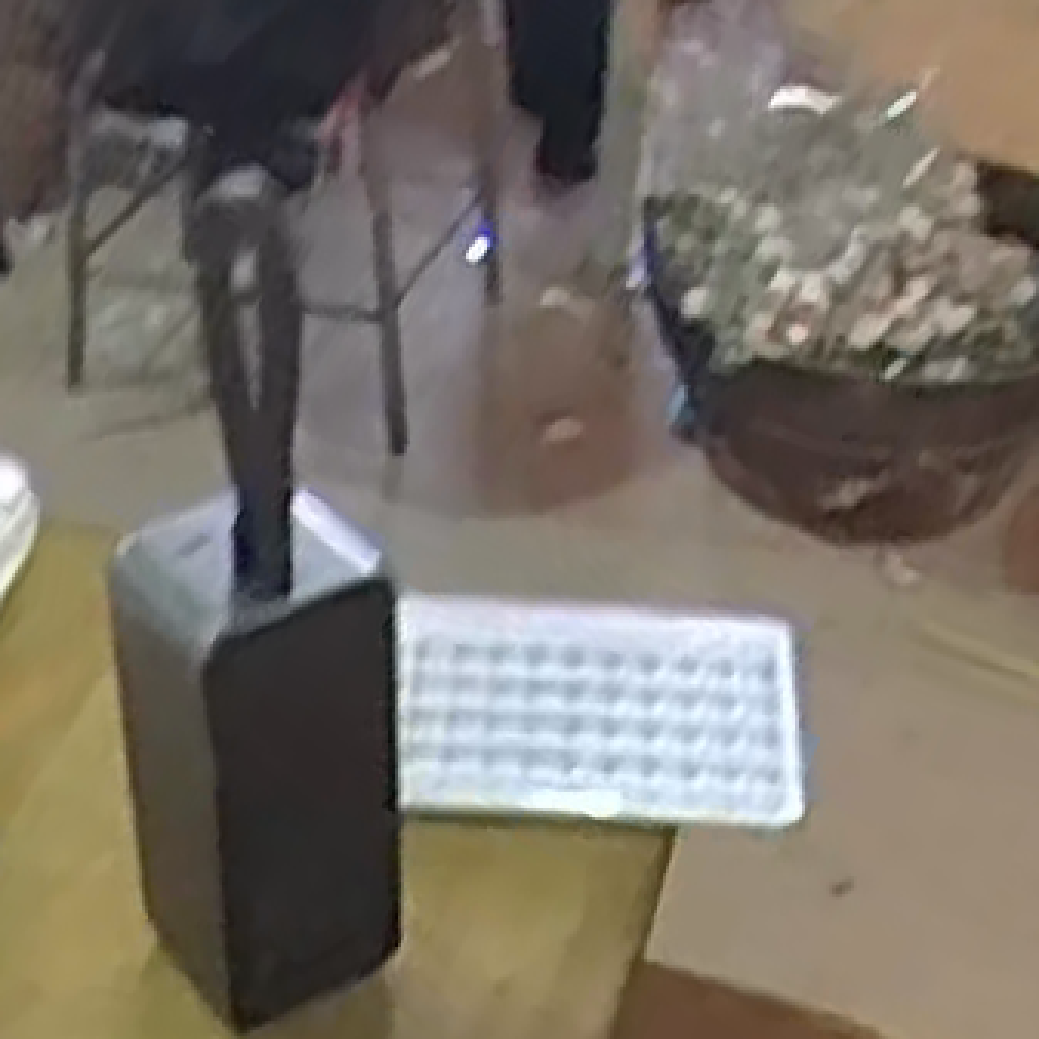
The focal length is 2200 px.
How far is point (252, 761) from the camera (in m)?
0.516
